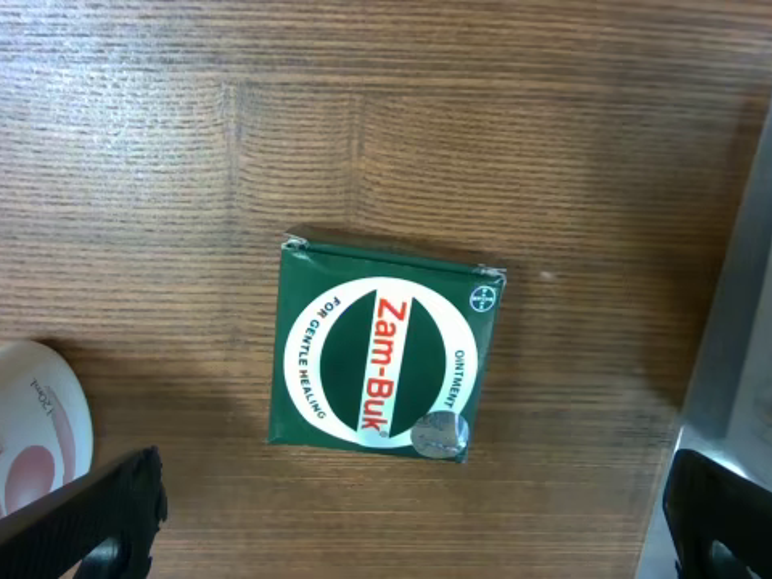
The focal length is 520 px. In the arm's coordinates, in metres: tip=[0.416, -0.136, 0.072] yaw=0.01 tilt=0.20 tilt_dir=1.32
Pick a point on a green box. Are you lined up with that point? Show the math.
Green box: at (386, 314)
Going straight down, the gripper lands at: (404, 356)
Gap right in the picture ≈ -0.005 m
Gap up in the picture ≈ 0.013 m
Picture right, in the arm's axes = (cos(yaw), sin(yaw)) = (cos(0.01), sin(0.01)) = (1.000, 0.010)
Picture up, in the arm's axes = (-sin(yaw), cos(yaw)) = (-0.010, 1.000)
Move = gap right · picture right + gap up · picture up = -0.005 · (1.000, 0.010) + 0.013 · (-0.010, 1.000) = (-0.005, 0.013) m
Goal = tip + move = (0.416, -0.136) + (-0.005, 0.013) = (0.411, -0.123) m
Length of the move = √((-0.005)² + 0.013²) = 0.014 m
Lined up (within 0.02 m)? 0.014 < 0.02, so yes
